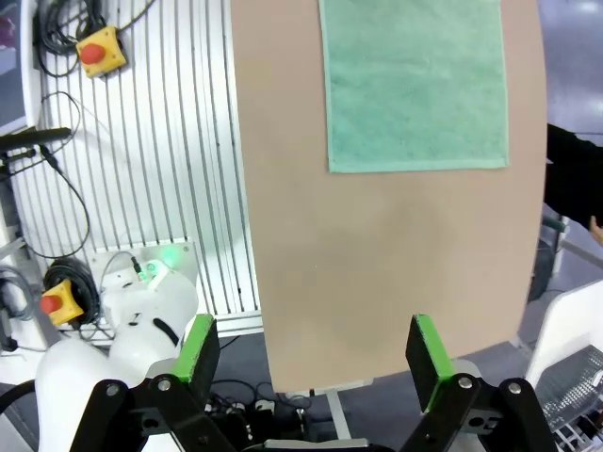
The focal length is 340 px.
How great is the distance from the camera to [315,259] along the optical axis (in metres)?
0.559

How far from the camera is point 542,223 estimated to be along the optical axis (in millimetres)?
1656

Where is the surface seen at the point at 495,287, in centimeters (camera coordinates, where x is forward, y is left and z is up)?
(64.2, -40.8, -11.5)

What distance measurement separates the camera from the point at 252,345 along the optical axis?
1647mm

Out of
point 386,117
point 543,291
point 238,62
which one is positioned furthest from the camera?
point 543,291

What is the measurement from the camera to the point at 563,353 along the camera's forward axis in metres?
0.800

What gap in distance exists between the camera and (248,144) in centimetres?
48.7

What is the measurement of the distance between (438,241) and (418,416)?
1.970 m

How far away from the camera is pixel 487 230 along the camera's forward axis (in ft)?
1.948

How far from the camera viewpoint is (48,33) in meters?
0.470

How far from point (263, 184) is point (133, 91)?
0.329 metres

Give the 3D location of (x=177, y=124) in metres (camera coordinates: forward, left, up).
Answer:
(0.587, 0.234, 0.203)

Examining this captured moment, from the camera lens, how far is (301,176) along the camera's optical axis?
0.514m

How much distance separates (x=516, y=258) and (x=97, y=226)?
88.4cm

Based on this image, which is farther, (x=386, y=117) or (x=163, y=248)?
(x=163, y=248)

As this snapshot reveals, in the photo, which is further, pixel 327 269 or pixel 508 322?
pixel 508 322

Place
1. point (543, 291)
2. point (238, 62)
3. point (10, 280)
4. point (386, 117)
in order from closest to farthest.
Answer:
1. point (238, 62)
2. point (386, 117)
3. point (10, 280)
4. point (543, 291)

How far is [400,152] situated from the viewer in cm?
52.2

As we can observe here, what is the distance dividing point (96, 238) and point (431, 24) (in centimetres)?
75.6

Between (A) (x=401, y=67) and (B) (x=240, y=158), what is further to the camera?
(B) (x=240, y=158)

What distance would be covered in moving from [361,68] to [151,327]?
52.0 centimetres

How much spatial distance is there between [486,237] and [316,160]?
1.207ft

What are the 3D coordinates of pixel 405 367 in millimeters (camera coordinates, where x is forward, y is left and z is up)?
(669, -218, -286)
